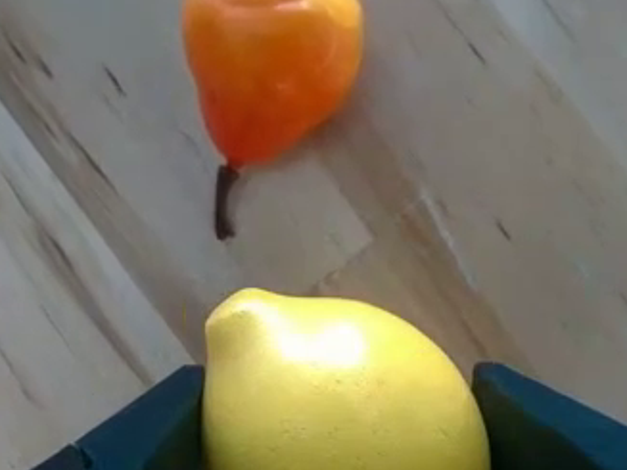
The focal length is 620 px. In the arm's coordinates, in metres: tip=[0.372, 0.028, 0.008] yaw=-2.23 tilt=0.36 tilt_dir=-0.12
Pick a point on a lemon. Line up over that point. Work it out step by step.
Lemon: at (348, 463)
Going straight down, the gripper lands at: (351, 386)
Gap right in the picture ≈ 0.002 m
Gap up in the picture ≈ -0.005 m
Picture right, in the arm's axes = (cos(yaw), sin(yaw)) = (cos(-2.23), sin(-2.23)) = (-0.612, -0.790)
Picture up, in the arm's axes = (-sin(yaw), cos(yaw)) = (0.790, -0.612)
Move = gap right · picture right + gap up · picture up = 0.002 · (-0.612, -0.790) + (-0.005) · (0.790, -0.612) = (-0.005, 0.001) m
New position = tip + move = (0.372, 0.028) + (-0.005, 0.001) = (0.367, 0.029) m
Length of the move = √((-0.005)² + 0.001²) = 0.005 m
Lined up before the move (within 0.02 m)? 0.005 < 0.02, so yes
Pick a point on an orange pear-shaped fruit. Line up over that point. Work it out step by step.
Orange pear-shaped fruit: at (271, 8)
Going straight down, the gripper lands at: (351, 386)
Gap right in the picture ≈ -0.012 m
Gap up in the picture ≈ 0.061 m
Picture right, in the arm's axes = (cos(yaw), sin(yaw)) = (cos(-2.23), sin(-2.23)) = (-0.612, -0.790)
Picture up, in the arm's axes = (-sin(yaw), cos(yaw)) = (0.790, -0.612)
Move = gap right · picture right + gap up · picture up = -0.012 · (-0.612, -0.790) + 0.061 · (0.790, -0.612) = (0.056, -0.028) m
New position = tip + move = (0.372, 0.028) + (0.056, -0.028) = (0.428, 0.000) m
Length of the move = √(0.056² + (-0.028)²) = 0.063 m
Lined up before the move (within 0.02 m)? 0.063 ≥ 0.02, so no
